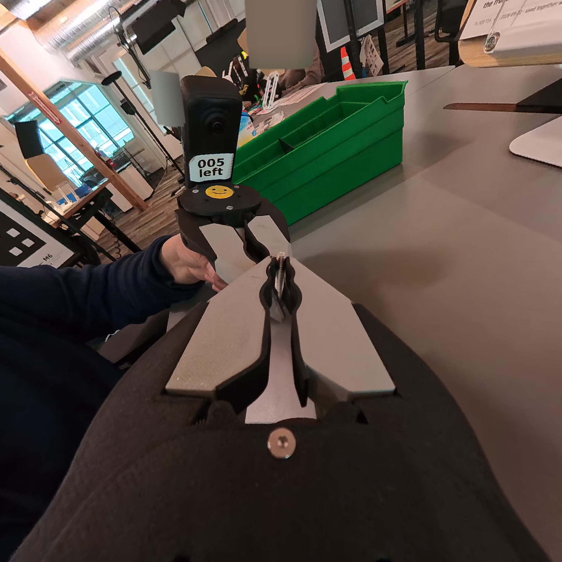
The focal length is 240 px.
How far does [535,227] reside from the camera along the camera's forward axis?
0.205 m

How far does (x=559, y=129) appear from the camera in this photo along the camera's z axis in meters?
0.264

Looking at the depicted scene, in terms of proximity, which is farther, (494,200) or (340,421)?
(494,200)

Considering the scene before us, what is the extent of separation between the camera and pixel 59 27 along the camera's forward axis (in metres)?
3.893

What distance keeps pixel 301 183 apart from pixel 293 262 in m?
0.260

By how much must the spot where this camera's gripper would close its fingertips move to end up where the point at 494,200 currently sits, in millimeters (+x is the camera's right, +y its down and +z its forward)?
(221, -68, 90)

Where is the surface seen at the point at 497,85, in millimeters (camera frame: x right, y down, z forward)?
(366, -330, 399)

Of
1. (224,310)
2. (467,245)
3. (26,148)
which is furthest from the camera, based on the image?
(26,148)

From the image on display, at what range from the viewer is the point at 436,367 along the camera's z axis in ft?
0.553

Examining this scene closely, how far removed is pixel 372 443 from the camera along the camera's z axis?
5.0 cm

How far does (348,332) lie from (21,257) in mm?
979

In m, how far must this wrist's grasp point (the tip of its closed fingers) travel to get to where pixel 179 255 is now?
0.162

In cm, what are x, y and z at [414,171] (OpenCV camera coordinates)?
(19.2, -15.7, 33.8)

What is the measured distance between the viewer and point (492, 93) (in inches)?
15.30

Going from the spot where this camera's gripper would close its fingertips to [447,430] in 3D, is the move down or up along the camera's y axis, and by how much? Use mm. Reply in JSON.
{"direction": "down", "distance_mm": 50}

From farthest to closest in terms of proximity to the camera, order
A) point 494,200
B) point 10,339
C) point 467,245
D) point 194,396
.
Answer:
point 10,339 → point 494,200 → point 467,245 → point 194,396

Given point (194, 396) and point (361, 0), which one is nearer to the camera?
point (194, 396)

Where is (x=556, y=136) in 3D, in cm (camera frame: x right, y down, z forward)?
(30.4, -15.9, 25.9)

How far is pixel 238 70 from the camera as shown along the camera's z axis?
2435 mm

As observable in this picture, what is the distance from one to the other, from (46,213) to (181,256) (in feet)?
7.821

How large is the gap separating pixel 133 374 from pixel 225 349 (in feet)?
0.086

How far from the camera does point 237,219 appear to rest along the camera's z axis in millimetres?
213

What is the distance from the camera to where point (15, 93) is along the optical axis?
388.6cm

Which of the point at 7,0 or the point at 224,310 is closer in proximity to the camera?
the point at 224,310

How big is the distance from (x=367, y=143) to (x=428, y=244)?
0.181m

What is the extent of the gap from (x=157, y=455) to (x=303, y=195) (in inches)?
14.08

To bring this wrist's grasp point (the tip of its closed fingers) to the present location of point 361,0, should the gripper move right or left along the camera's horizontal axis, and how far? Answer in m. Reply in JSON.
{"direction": "right", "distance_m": 0.312}
